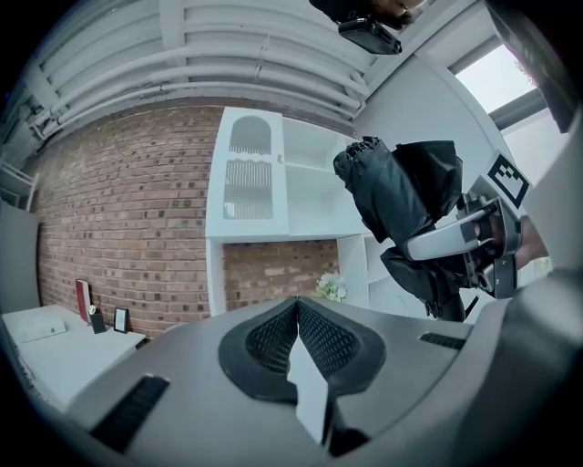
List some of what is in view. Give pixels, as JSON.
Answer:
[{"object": "brick wall", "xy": [128, 210]}, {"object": "black umbrella", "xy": [402, 196]}]

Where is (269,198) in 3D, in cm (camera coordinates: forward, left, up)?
(51.1, 8.9, 12.2)

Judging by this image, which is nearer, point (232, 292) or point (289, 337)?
point (289, 337)

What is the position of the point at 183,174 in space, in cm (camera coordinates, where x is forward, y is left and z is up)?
(67.7, 66.4, 34.0)

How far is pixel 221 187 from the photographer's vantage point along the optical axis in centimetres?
45.4

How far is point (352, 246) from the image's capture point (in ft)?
2.368

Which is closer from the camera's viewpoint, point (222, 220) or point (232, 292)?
point (222, 220)

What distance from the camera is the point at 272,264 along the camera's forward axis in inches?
30.80

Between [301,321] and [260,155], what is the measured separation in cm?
59.2

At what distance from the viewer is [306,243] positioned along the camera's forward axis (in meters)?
0.874

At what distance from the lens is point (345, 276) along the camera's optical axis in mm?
780

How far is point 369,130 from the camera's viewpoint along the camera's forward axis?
1.181 metres

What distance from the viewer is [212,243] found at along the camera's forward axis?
467 millimetres

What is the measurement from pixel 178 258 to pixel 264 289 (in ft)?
1.677

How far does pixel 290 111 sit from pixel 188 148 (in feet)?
3.076

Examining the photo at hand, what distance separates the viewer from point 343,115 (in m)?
1.278

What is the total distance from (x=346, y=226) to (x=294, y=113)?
1.154 meters

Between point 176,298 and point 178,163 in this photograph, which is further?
point 178,163
